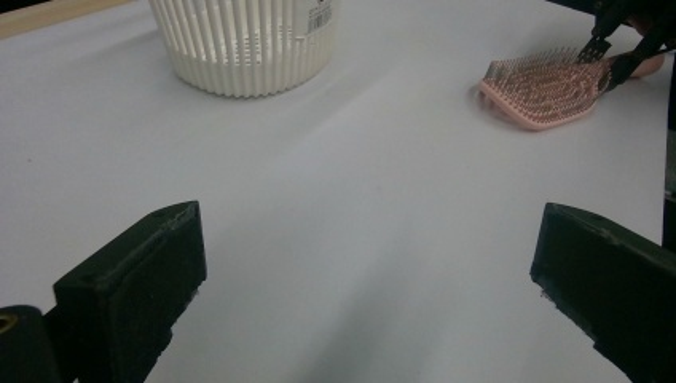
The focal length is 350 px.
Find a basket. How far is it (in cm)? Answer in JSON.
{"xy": [249, 47], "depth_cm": 23.8}
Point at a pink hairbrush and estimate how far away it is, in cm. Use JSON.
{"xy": [542, 90], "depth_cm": 31.0}
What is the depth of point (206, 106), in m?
0.26
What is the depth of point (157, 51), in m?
0.30
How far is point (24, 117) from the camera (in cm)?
23.7
